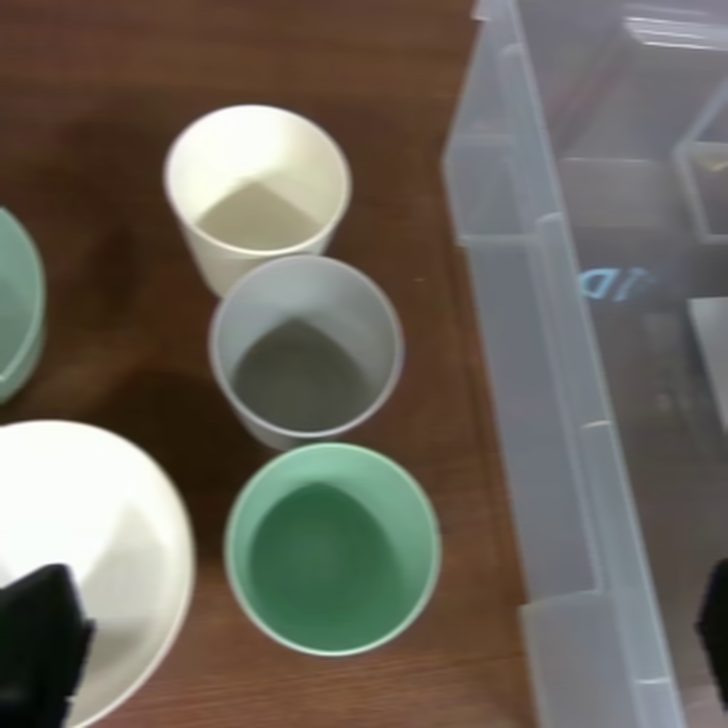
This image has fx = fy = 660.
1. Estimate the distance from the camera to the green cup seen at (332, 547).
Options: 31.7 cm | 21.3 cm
31.7 cm
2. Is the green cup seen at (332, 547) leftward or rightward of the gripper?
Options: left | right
left
